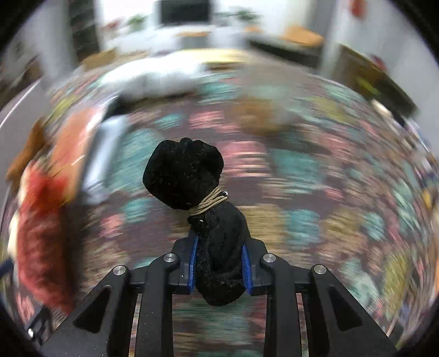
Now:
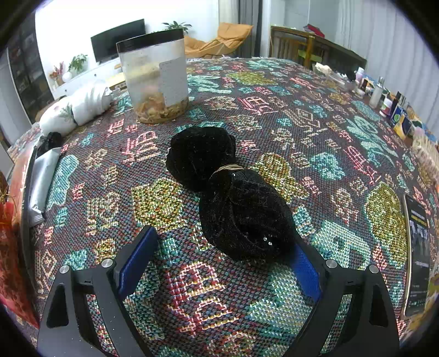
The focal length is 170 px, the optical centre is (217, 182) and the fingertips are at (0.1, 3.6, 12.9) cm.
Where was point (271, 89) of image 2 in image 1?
[349, 132]
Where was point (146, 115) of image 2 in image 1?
[246, 120]
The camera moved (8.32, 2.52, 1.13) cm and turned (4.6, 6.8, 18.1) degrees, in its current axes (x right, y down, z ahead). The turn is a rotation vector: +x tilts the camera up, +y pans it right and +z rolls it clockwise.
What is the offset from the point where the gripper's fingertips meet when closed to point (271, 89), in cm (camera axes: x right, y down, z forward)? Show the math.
Same point in image 1: (349, 132)
Lens distortion: too large to triangulate
Depth ≈ 26.9 cm
Right of the camera ≈ 10.1 cm
Down from the camera ≈ -17.1 cm
From the fingertips = (right, down, depth) - fingertips = (10.1, -17.1, 26.9) - (0.1, 3.6, 12.9) = (10.0, -20.7, 14.0) cm
Between the fingers? no
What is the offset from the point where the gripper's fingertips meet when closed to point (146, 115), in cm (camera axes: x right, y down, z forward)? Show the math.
Same point in image 1: (246, 120)
Lens distortion: too large to triangulate
Depth ≈ 19.8 cm
Right of the camera ≈ -9.3 cm
Down from the camera ≈ -8.7 cm
From the fingertips = (right, down, depth) - fingertips = (-9.3, -8.7, 19.8) - (0.1, 3.6, 12.9) = (-9.4, -12.3, 6.9) cm
Between the fingers? no
